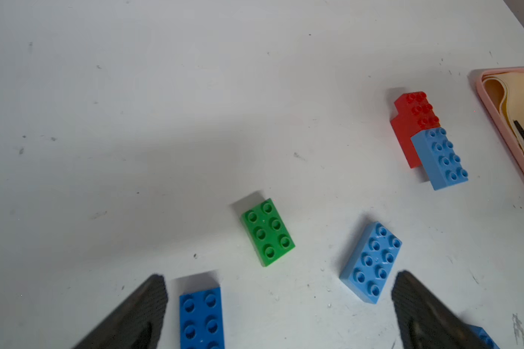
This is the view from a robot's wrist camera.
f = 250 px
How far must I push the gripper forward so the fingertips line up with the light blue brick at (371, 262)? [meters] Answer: Roughly 0.10 m
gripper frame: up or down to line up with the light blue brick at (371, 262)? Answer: Down
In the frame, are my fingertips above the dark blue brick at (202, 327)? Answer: Yes
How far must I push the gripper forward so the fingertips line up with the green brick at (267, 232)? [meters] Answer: Roughly 0.11 m
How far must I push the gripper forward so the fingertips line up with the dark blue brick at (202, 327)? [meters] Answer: Roughly 0.05 m
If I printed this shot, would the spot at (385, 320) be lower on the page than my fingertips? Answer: Yes
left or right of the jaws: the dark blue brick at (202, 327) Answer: Left
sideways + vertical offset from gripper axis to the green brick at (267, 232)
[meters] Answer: Left 0.01 m / down 0.08 m
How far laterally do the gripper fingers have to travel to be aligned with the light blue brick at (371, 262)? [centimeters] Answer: Right 9 cm
